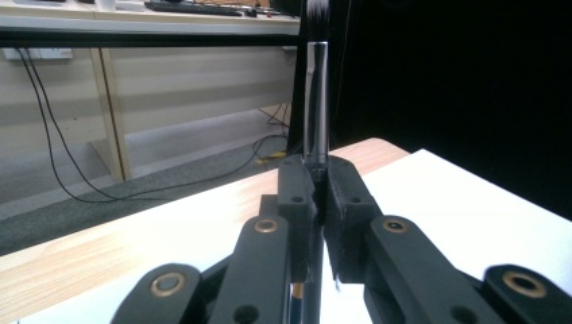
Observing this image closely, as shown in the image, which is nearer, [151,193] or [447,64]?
[447,64]

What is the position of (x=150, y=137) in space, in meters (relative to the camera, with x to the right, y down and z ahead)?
(-0.772, -0.143, 1.659)

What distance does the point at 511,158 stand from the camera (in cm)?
100.2

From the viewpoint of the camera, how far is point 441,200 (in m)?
0.431

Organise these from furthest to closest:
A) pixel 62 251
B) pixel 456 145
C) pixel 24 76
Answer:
1. pixel 456 145
2. pixel 24 76
3. pixel 62 251

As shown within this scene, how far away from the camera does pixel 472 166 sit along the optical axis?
111.7 centimetres

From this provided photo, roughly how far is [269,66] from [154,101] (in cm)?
68.7

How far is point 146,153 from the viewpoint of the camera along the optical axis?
159.7 cm

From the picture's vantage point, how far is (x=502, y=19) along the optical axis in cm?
93.7

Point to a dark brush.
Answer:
[315,101]

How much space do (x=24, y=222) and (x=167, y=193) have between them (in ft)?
1.805

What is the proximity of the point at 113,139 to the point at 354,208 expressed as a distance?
4.795 feet

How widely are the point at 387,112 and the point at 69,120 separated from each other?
134.3 cm

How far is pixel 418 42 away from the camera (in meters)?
1.176

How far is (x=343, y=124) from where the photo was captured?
1600 mm

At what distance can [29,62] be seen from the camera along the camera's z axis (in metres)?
0.958

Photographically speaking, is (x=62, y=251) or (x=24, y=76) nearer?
(x=62, y=251)

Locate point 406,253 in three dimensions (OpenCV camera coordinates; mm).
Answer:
(25, 19, 62)
